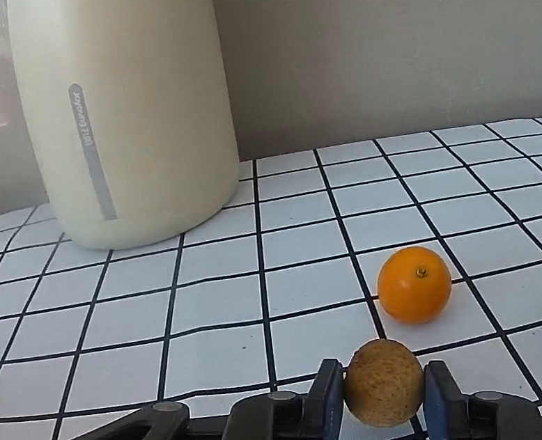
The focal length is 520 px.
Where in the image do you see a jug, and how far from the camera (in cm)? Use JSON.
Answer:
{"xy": [123, 45], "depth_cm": 26.5}

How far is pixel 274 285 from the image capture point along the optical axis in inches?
10.13

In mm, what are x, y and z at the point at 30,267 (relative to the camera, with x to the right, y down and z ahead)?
(-163, 29, 323)

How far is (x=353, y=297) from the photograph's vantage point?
0.779ft

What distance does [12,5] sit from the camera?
0.27m

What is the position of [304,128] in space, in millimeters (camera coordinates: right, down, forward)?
(27, -76, 431)

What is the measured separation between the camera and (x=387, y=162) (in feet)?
1.19

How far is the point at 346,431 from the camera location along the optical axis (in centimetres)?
17.0

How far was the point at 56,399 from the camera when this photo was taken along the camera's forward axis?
0.21 m

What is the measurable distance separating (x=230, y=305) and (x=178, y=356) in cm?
3.9

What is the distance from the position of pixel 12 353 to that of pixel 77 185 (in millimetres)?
102

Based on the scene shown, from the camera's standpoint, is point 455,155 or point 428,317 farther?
point 455,155

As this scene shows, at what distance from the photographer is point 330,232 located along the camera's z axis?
11.48 inches

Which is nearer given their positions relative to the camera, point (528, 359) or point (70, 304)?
point (528, 359)

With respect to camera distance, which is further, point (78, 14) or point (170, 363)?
point (78, 14)

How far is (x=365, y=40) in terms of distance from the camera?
39.9cm

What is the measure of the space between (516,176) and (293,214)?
14.8 cm

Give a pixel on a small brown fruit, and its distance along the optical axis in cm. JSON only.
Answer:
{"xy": [384, 390], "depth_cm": 13.3}
